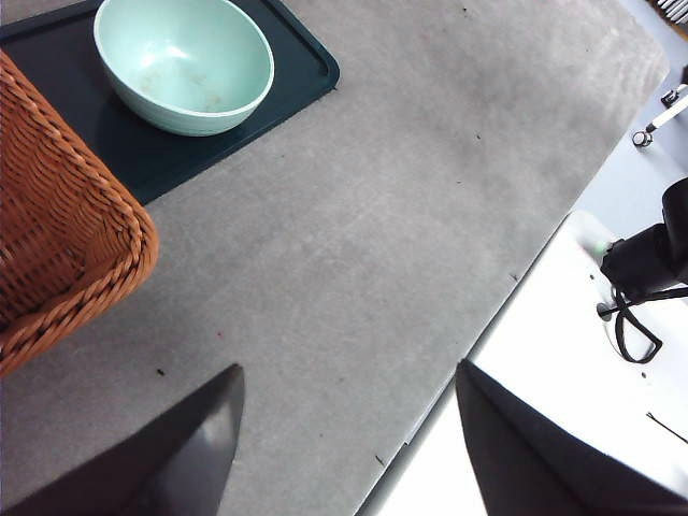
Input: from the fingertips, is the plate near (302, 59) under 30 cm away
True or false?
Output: false
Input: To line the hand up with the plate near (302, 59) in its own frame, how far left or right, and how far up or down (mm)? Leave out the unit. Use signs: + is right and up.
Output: -48, 85
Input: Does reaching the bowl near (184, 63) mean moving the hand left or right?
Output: left
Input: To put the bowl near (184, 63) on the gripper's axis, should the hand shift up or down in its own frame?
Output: up
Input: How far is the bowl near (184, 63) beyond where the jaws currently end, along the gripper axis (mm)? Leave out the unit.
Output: 323
